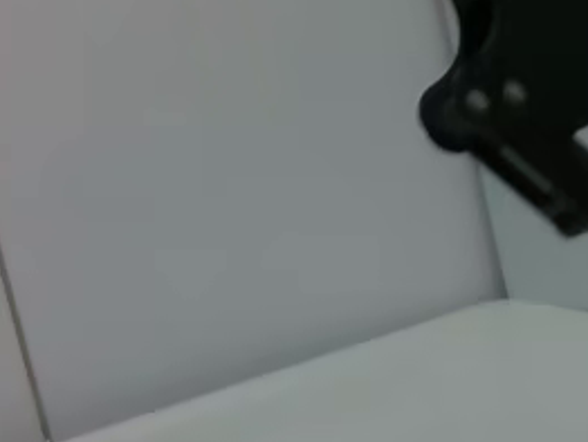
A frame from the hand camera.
Estimate the camera's range to pixel (124, 259).
[a] 154 millimetres
[b] 503 millimetres
[c] 278 millimetres
[d] 910 millimetres
d
Depth of pixel (259, 438) from the viewer?
[a] 789 millimetres
[b] 1525 millimetres
a
what is distance between pixel (342, 23) and pixel (283, 245)
[a] 335 millimetres
[b] 160 millimetres
[c] 701 millimetres
b
Does pixel (117, 57) lie beyond 550 millimetres of the camera?
[a] No
[b] Yes
b
Work out how far pixel (256, 245) is from the camera's viewpoint.
[a] 438 millimetres
[b] 299 millimetres
[c] 940 millimetres
[d] 642 millimetres
c
Pixel (79, 427) to pixel (259, 438), how far?
[a] 277 millimetres
[b] 98 millimetres
[c] 165 millimetres
c
What's the range from the camera to pixel (79, 427)?
[a] 495 millimetres
[b] 148 millimetres
[c] 271 millimetres
[d] 905 millimetres
d
How much distance separates the camera from pixel (342, 23)?
[a] 2085 millimetres
[b] 950 millimetres
[c] 433 millimetres
[d] 4575 millimetres
b
